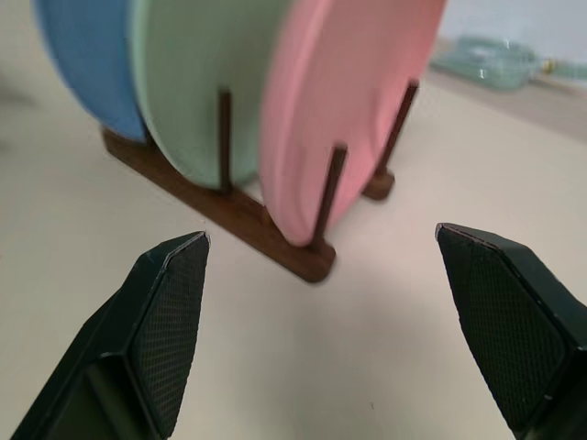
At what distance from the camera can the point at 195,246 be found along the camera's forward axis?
0.086 m

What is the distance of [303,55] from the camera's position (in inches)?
4.39

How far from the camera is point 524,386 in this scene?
6.6 centimetres

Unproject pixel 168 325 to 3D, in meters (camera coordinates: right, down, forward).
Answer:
(-0.024, 0.021, 0.071)

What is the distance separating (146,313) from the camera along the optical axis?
0.206ft

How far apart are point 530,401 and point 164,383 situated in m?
0.067

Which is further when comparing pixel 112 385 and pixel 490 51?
pixel 490 51

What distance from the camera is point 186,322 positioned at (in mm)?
82

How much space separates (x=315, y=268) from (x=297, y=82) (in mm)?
134

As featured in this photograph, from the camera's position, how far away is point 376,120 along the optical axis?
0.847 feet

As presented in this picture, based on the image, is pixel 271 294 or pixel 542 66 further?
pixel 542 66

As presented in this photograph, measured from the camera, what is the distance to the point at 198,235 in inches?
3.52

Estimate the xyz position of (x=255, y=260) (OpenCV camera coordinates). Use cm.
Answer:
(-2.3, 2.7, 24.4)

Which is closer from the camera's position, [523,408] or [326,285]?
[523,408]

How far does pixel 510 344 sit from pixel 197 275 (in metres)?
0.069

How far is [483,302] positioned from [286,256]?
6.44 inches

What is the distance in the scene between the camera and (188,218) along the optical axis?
262 mm

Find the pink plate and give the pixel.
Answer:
(339,102)
